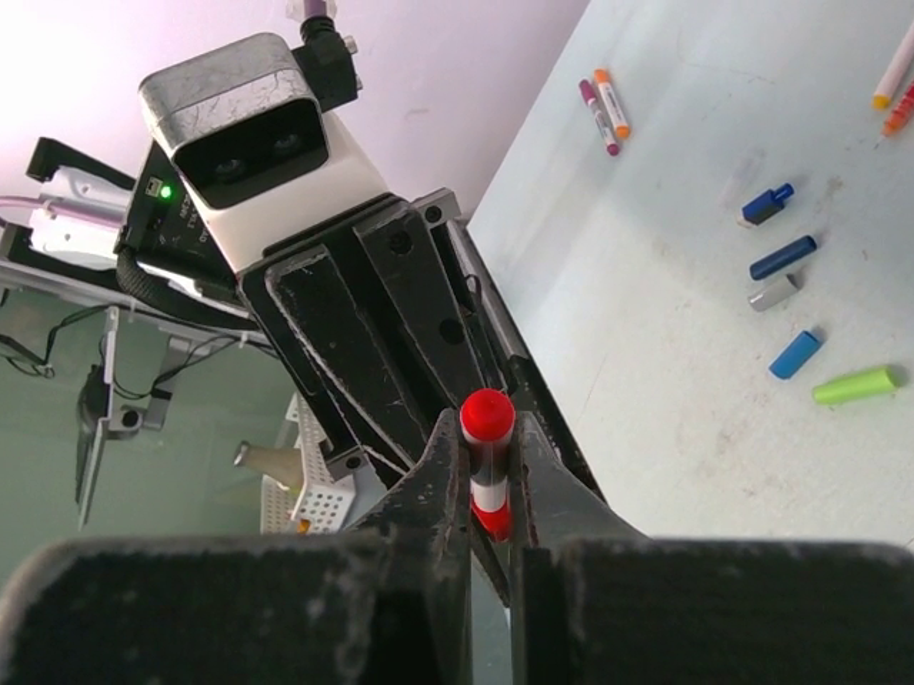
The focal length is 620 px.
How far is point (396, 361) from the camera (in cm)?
20.0
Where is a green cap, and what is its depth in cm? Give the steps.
Position in the image: (863, 384)
Opposite edges: (814, 396), (893, 376)
Size in pixels = sqrt((893 - 814)^2 + (396 - 376)^2) = 81 px
Real size: about 4.0 cm
Depth = focal length * real size / size in pixels = 620 * 4.0 / 81 = 30.6 cm
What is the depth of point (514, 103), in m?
0.871
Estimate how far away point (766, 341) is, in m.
0.387
